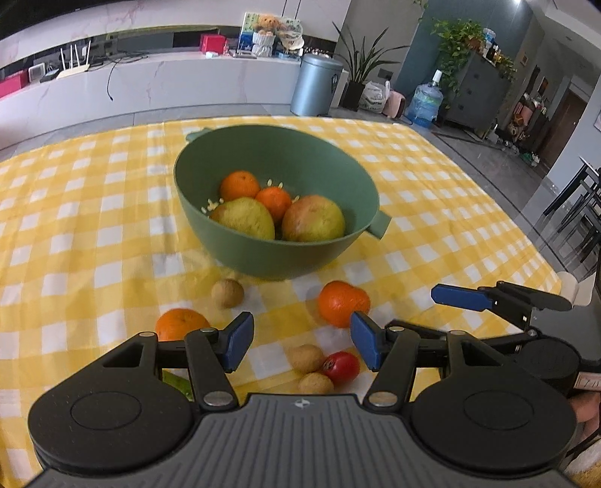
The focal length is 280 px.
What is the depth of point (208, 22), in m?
1.219
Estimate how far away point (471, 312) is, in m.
0.300
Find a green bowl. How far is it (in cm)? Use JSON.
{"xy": [338, 165], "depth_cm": 31.5}
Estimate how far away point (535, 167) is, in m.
3.597
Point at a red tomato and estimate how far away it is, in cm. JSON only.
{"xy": [342, 367], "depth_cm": 19.9}
